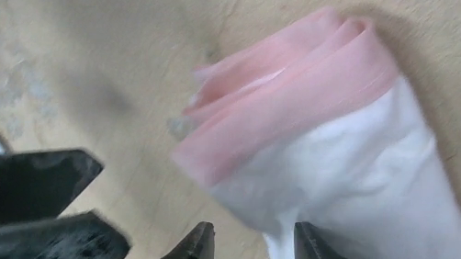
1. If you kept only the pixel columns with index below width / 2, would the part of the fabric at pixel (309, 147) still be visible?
no
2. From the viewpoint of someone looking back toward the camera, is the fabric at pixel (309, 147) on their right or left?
left
